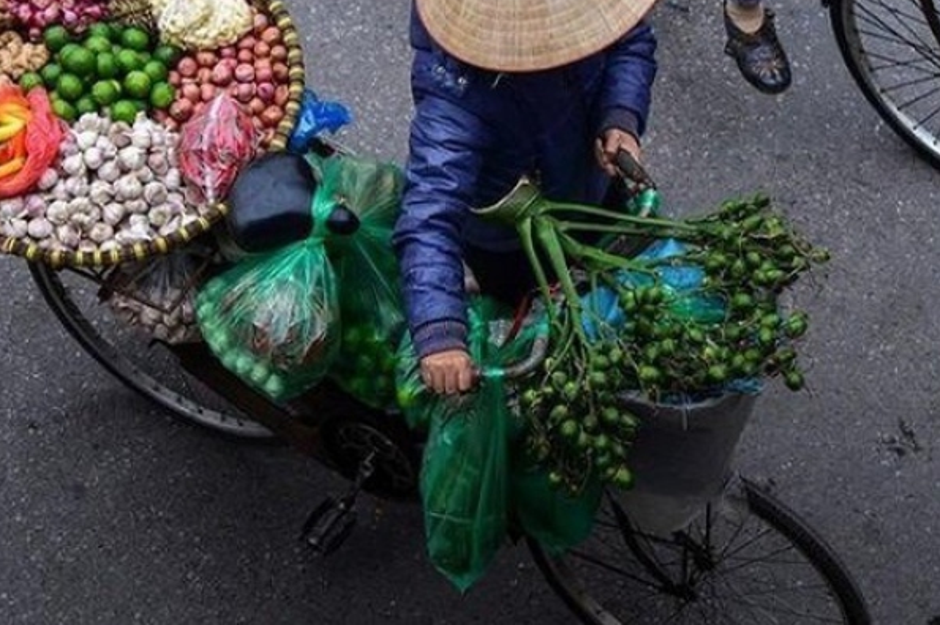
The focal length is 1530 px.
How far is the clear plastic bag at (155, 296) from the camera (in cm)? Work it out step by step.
Edge pixels: (107, 299), (195, 299)
Actual size ~ 20.3 cm
Size in pixels = 195 - 107 = 88 px
Depth = focal length * actual size / size in pixels = 1530 * 20.3 / 88 = 352.9 cm
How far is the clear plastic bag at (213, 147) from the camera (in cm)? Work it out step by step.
Edge pixels: (242, 106), (187, 184)
Actual size ~ 21.4 cm
Size in pixels = sqrt((242 - 187)**2 + (184 - 106)**2) = 95 px
Depth = focal length * actual size / size in pixels = 1530 * 21.4 / 95 = 344.7 cm
